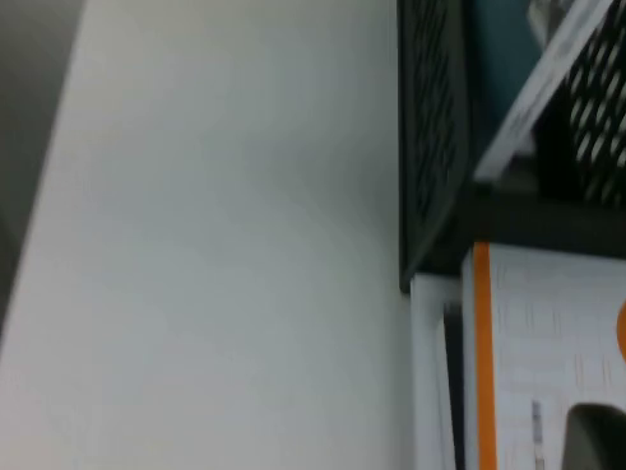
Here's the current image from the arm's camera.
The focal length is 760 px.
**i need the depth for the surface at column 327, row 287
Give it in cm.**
37.6

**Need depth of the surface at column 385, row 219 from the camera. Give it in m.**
0.401

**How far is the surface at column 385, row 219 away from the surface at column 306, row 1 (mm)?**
165

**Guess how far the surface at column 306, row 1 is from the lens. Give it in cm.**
48.3

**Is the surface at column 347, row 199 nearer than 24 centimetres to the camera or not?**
No.

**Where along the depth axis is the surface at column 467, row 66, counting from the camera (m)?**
0.310

